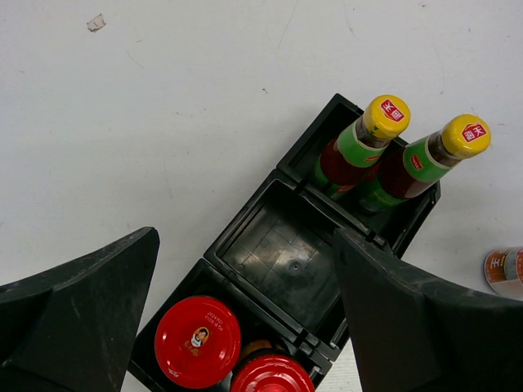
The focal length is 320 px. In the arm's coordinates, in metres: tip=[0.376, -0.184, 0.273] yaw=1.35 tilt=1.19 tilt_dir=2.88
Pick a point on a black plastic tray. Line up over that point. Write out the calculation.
Black plastic tray: pixel (282, 175)
Where the gripper would land: (233, 268)
Gap right in the image ≈ 0.049 m
Gap up in the image ≈ 0.097 m
Image right, in the arm's axes = (cos(yaw), sin(yaw)) = (cos(1.35), sin(1.35)) = (0.219, 0.976)
Image up, in the arm's axes = (-sin(yaw), cos(yaw)) = (-0.976, 0.219)
Move = gap right * image right + gap up * image up = 0.049 * (0.219, 0.976) + 0.097 * (-0.976, 0.219) = (-0.084, 0.069) m
New position = tip + move = (0.376, -0.184) + (-0.084, 0.069) = (0.292, -0.115) m
Length of the move = sqrt((-0.084)^2 + 0.069^2) = 0.109 m
Lined up already (within 0.02 m)? 0.109 >= 0.02, so no
